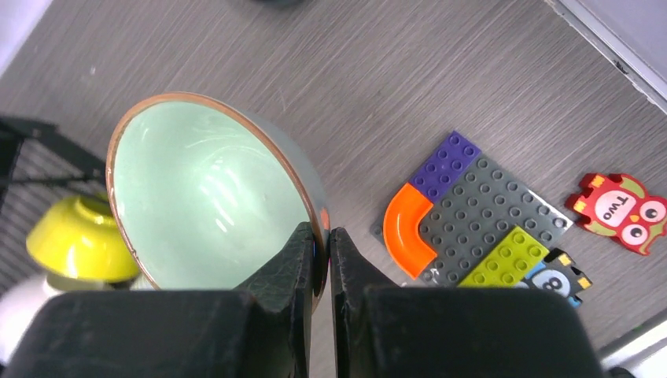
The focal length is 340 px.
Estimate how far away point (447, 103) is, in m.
0.332
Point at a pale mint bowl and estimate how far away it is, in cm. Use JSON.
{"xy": [214, 185], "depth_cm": 17.7}
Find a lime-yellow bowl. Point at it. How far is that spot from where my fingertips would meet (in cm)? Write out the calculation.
Where the fingertips would meet: pixel (322, 234), depth ≈ 14.9 cm
Lime-yellow bowl: pixel (75, 244), depth ≈ 31.4 cm
Forward = object depth − fingertip depth = 31.4 − 14.9 = 16.5 cm
Right of the fingertips ≈ -23.4 cm
Down from the fingertips ≈ 3.0 cm
Total distance = √(forward² + right² + down²) = √(16.5² + (-23.4)² + 3.0²) = 28.8 cm
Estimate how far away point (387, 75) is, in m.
0.344
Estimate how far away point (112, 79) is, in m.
0.423
